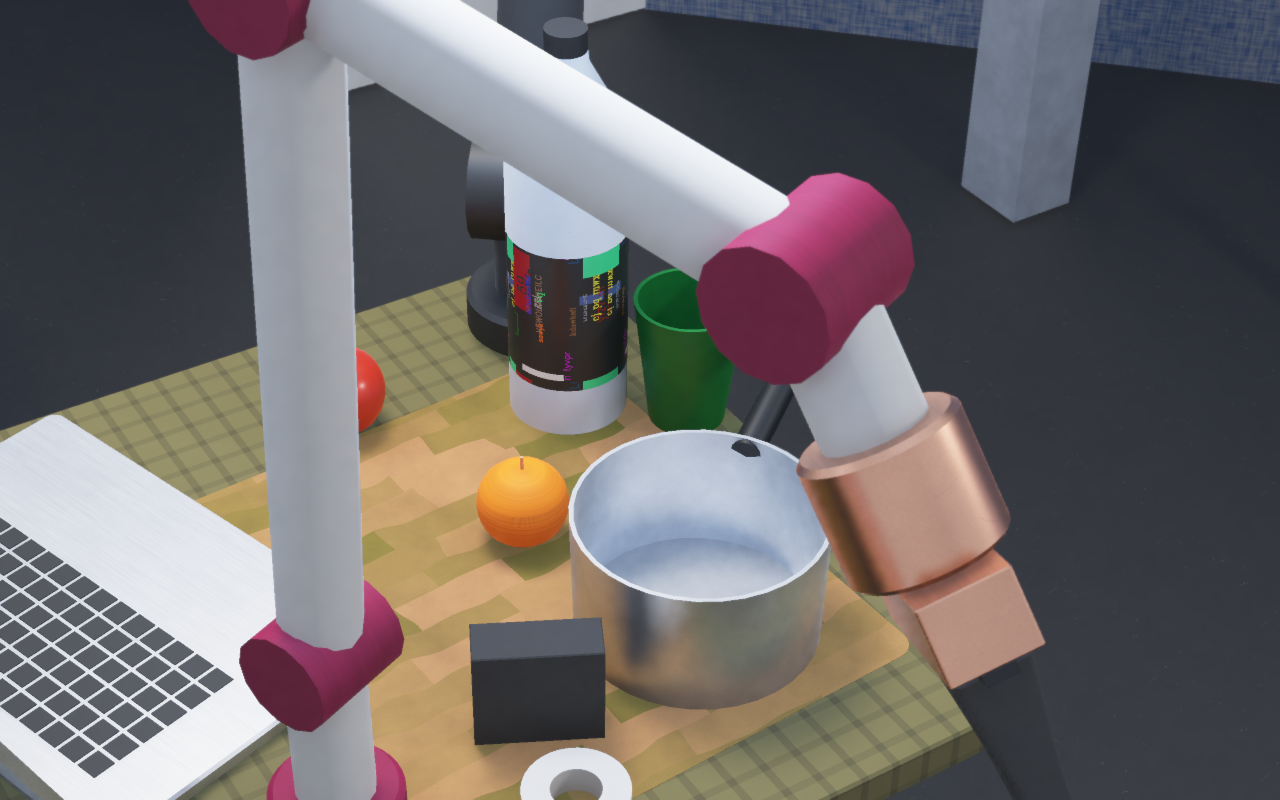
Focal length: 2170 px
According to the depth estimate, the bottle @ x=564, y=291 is 1.52 m from the camera.
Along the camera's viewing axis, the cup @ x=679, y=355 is 1.55 m out.
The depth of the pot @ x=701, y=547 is 1.50 m.
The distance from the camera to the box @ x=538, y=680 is 1.32 m.
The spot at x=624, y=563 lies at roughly 1.48 m from the camera.
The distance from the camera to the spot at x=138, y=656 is 1.39 m.
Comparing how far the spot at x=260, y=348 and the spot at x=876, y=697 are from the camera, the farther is the spot at x=876, y=697.
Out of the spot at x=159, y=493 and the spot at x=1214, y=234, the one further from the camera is the spot at x=1214, y=234.
